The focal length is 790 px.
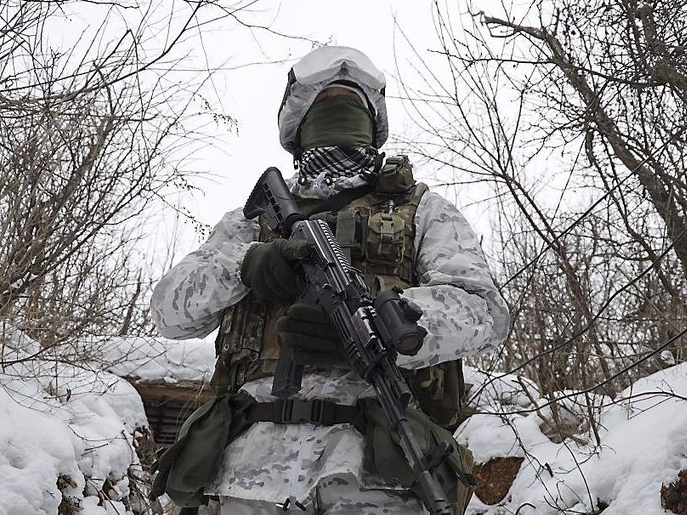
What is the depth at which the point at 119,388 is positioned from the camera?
488 cm

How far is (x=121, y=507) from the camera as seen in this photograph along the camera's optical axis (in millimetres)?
3995

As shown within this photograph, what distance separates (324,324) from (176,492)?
52 centimetres

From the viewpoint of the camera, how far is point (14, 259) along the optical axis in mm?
3592

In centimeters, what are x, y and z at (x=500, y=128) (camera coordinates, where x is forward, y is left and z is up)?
(468, -94, 77)

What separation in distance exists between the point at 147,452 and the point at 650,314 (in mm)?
3128

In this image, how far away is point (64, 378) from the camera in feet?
14.2

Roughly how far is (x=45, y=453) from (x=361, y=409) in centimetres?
211

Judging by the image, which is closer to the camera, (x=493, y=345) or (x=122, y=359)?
(x=493, y=345)

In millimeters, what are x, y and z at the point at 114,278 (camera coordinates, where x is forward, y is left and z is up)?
(5558, 1581, -147)

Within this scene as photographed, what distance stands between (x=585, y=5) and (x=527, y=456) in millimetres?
2432

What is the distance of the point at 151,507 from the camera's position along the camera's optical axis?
4.26m

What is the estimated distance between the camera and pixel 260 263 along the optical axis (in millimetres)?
1865

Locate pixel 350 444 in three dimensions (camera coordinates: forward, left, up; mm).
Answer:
(1747, -16, -415)

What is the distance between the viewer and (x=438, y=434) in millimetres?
1809

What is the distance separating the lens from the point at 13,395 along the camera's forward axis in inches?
148

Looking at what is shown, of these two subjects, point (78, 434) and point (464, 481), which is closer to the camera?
point (464, 481)

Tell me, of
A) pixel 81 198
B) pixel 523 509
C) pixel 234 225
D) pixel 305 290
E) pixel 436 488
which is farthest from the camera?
pixel 81 198

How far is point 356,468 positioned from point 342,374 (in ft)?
0.78

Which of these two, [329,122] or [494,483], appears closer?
[329,122]

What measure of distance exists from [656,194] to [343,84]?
2.73 meters

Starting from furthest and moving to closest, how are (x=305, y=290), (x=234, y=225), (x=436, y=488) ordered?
(x=234, y=225), (x=305, y=290), (x=436, y=488)

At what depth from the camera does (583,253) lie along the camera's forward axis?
516 cm
